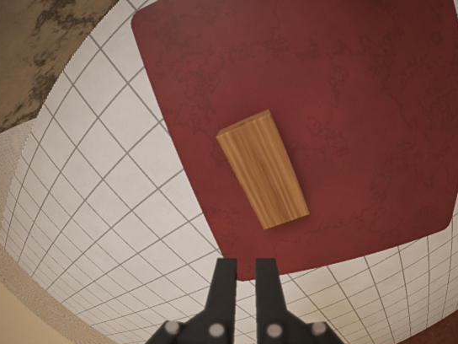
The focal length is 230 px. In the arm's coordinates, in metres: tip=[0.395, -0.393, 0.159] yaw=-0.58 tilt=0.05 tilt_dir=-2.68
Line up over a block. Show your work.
Block: pixel (263, 169)
Where the gripper would land: (250, 175)
Error right in the picture ~ 0.012 m
Error up in the picture ~ 0.005 m
Picture right, in the arm's axes = (cos(yaw), sin(yaw)) = (cos(-0.58), sin(-0.58)) = (0.836, -0.548)
Picture up, in the arm's axes = (-sin(yaw), cos(yaw)) = (0.548, 0.836)
Move = error right * picture right + error up * picture up = 0.012 * (0.836, -0.548) + 0.005 * (0.548, 0.836) = (0.013, -0.002) m
New position = tip + move = (0.395, -0.393) + (0.013, -0.002) = (0.408, -0.395) m
Length of the move = sqrt(0.013**2 + (-0.002)**2) = 0.013 m
Lined up before the move (within 0.02 m)? 0.013 < 0.02, so yes
